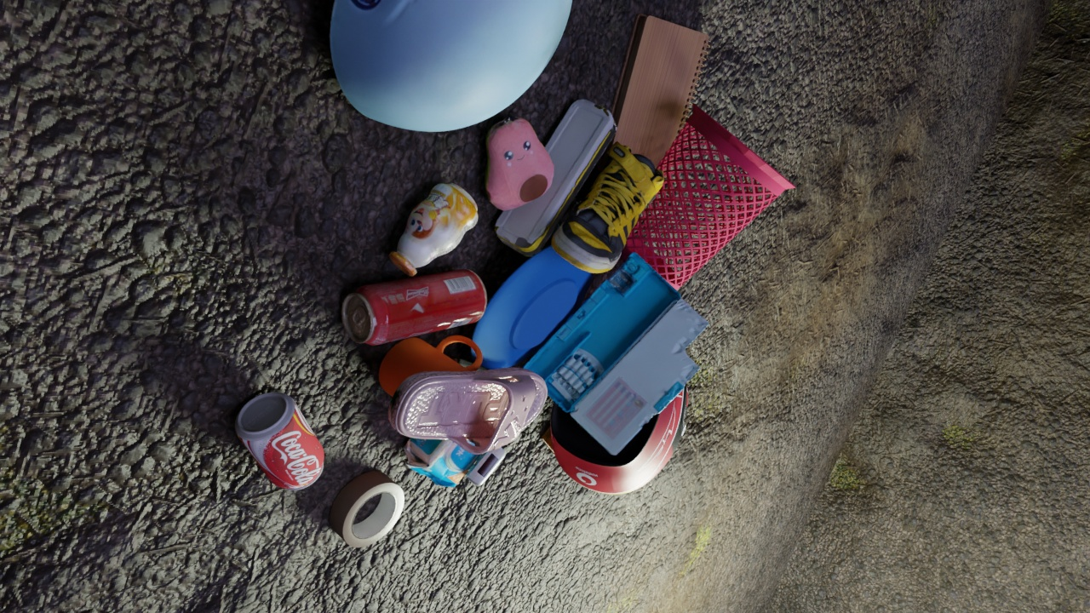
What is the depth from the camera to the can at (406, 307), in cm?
89.2
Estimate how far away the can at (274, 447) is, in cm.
82.8
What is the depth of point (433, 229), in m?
0.83
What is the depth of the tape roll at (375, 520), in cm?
99.6
